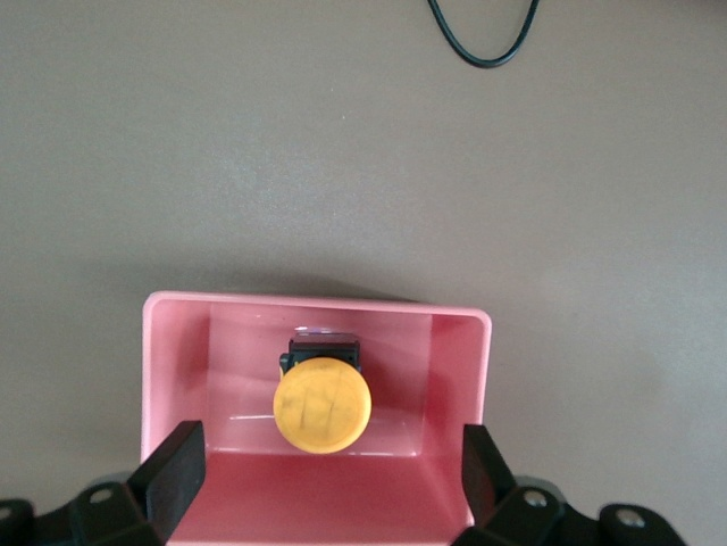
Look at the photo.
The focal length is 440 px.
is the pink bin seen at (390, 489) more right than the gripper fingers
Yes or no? Yes
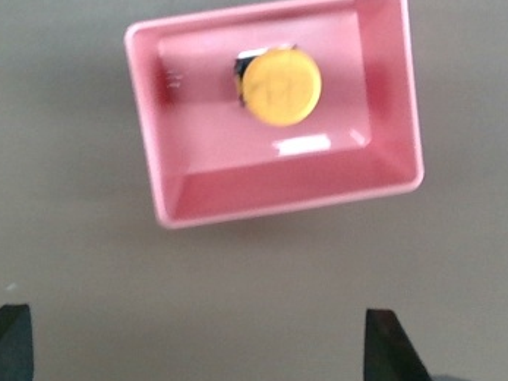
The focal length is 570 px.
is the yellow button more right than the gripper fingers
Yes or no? Yes
